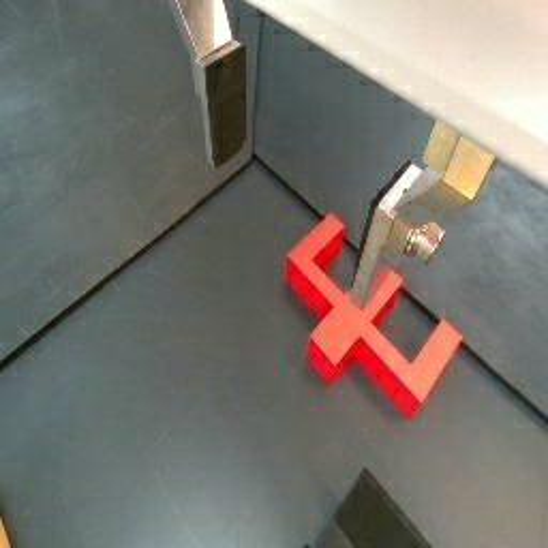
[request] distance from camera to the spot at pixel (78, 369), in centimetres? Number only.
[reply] 31.0
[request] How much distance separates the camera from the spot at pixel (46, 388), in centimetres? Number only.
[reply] 30.1
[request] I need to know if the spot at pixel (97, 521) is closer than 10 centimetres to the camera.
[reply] No.
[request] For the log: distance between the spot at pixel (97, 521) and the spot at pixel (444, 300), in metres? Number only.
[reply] 0.335
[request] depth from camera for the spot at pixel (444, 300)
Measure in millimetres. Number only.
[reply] 327
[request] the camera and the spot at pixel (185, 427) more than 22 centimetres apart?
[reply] Yes.
